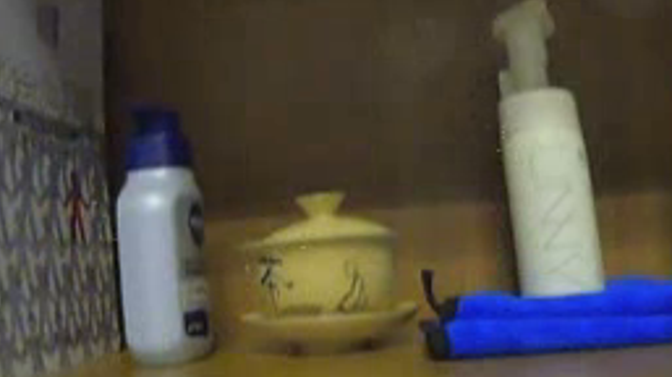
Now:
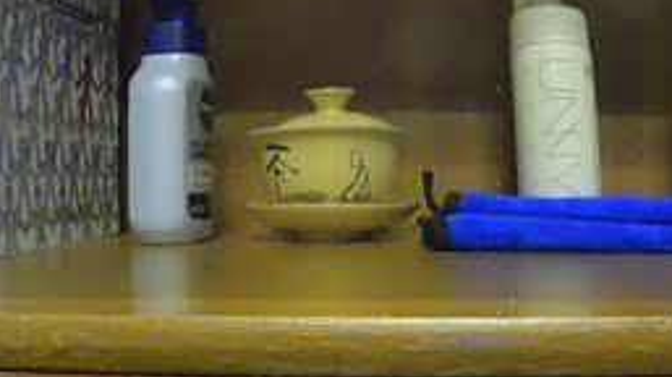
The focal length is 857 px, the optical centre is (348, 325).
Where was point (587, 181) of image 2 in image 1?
[588, 271]
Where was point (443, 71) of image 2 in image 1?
[432, 155]
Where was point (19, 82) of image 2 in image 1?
[4, 208]
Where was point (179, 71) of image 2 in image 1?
[165, 187]
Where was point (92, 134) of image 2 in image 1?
[85, 253]
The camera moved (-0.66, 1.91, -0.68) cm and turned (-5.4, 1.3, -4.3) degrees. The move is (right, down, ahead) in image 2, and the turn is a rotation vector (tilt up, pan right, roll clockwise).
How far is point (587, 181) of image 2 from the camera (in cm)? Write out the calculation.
Same point in image 1: (588, 271)
Lens distortion: too large to triangulate
Depth: about 42.7 cm
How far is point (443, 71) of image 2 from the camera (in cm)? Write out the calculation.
Same point in image 1: (432, 155)
Lens distortion: too large to triangulate
Depth: about 50.7 cm
